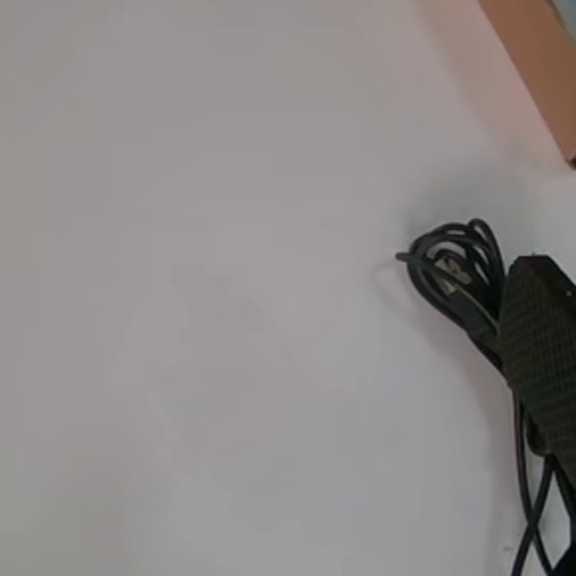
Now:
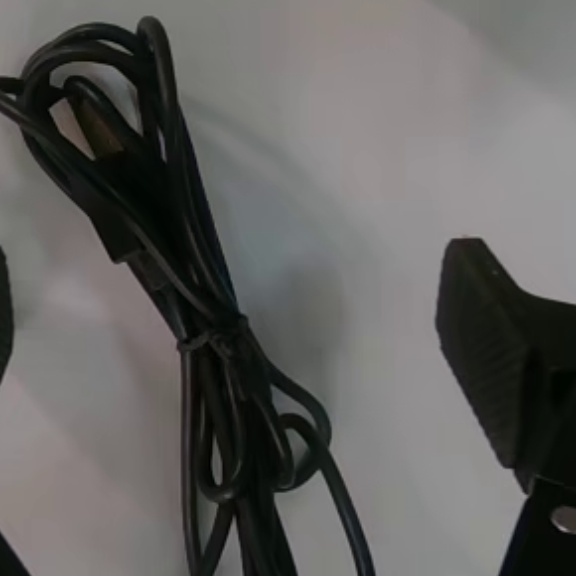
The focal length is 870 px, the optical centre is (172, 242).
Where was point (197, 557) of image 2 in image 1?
[528, 510]
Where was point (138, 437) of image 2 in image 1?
[485, 443]
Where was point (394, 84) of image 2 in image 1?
out of view
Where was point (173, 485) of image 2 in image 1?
[508, 471]
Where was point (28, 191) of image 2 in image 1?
[414, 310]
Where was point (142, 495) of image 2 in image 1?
[491, 475]
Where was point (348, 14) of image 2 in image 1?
[572, 212]
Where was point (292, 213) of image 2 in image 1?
hidden
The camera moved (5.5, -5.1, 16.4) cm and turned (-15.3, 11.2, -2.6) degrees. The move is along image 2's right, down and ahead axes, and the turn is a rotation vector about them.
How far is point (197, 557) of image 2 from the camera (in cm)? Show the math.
Match in image 1: (528, 510)
Lens distortion: small
Corrected for the turn = (528, 510) rotated by (15.3, -11.2, 2.6) degrees = (324, 272)
Shift in y = 272 - 557 = -285 px
Pixels from centre = 272 - 242 = 30 px
Depth = (focal length * move down - pixels from centre * move ahead) / shift = (870 * (-5.1) - 30 * 16.4) / (-285) = (-4437 - 492) / (-285) = -4929 / (-285) = 17.3 cm
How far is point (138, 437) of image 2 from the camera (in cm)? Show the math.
Match in image 1: (485, 443)
Lens distortion: small
Corrected for the turn = (485, 443) rotated by (15.3, -11.2, 2.6) degrees = (294, 212)
Shift in y = 212 - 437 = -225 px
Pixels from centre = 212 - 242 = -30 px
Depth = (focal length * move down - pixels from centre * move ahead) / shift = (870 * (-5.1) - (-30) * 16.4) / (-225) = (-4437 - (-492)) / (-225) = -3945 / (-225) = 17.5 cm
